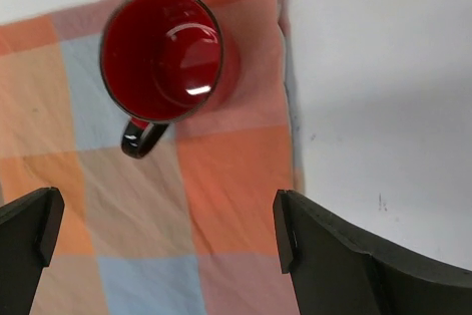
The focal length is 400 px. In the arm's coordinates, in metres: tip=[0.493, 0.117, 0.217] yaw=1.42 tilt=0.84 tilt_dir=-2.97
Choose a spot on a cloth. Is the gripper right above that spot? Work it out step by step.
Cloth: pixel (164, 293)
Spot straight below the gripper: (249, 153)
Gap right in the picture: about -0.076 m
Gap up in the picture: about -0.134 m
Picture right, in the arm's axes = (cos(yaw), sin(yaw)) = (cos(1.42), sin(1.42)) = (0.150, 0.989)
Picture up, in the arm's axes = (-sin(yaw), cos(yaw)) = (-0.989, 0.150)
Move = gap right * picture right + gap up * picture up = -0.076 * (0.150, 0.989) + (-0.134) * (-0.989, 0.150) = (0.121, -0.095) m
New position = tip + move = (0.493, 0.117) + (0.121, -0.095) = (0.614, 0.022) m
Distance to move = sqrt(0.121^2 + (-0.095)^2) = 0.154 m
Lined up (within 0.02 m)? 0.154 >= 0.02, so no
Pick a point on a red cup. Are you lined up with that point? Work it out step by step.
Red cup: pixel (168, 59)
Spot straight below the gripper: (249, 153)
Gap right in the picture: about -0.069 m
Gap up in the picture: about 0.077 m
Picture right, in the arm's axes = (cos(yaw), sin(yaw)) = (cos(1.42), sin(1.42)) = (0.150, 0.989)
Picture up, in the arm's axes = (-sin(yaw), cos(yaw)) = (-0.989, 0.150)
Move = gap right * picture right + gap up * picture up = -0.069 * (0.150, 0.989) + 0.077 * (-0.989, 0.150) = (-0.087, -0.057) m
New position = tip + move = (0.493, 0.117) + (-0.087, -0.057) = (0.406, 0.060) m
Distance to move = sqrt((-0.087)^2 + (-0.057)^2) = 0.104 m
Lined up (within 0.02 m)? 0.104 >= 0.02, so no
